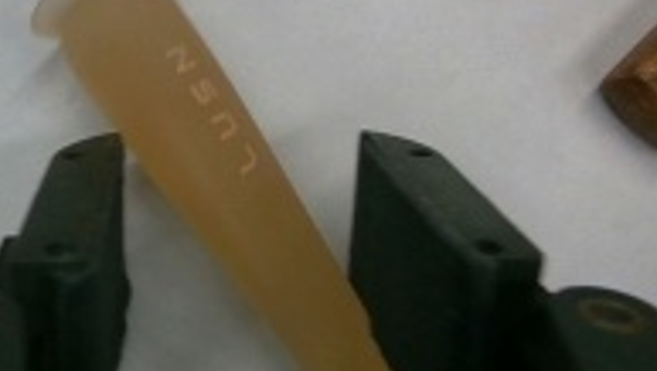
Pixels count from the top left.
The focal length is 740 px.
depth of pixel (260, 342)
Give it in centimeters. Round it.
roughly 11 cm
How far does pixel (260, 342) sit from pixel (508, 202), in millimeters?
roughly 43 mm
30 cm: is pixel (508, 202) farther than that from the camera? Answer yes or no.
no
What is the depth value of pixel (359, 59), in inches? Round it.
roughly 5 in
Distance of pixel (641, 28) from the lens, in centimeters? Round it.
roughly 13 cm
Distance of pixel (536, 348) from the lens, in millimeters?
roughly 73 mm
